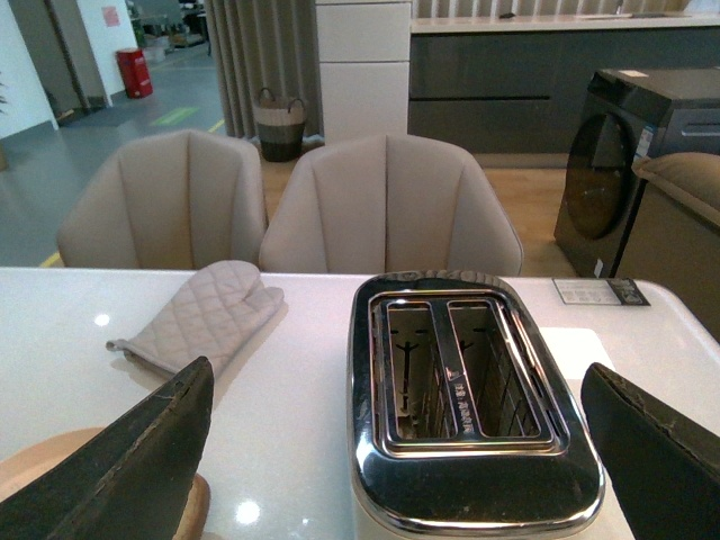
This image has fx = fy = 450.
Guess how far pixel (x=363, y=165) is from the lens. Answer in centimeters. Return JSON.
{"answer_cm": 89.7}
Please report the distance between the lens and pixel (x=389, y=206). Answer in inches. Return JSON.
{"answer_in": 36.0}
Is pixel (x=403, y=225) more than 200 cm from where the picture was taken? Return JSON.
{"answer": false}
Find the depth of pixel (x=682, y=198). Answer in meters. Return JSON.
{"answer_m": 1.332}
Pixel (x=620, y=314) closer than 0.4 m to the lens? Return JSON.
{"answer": false}
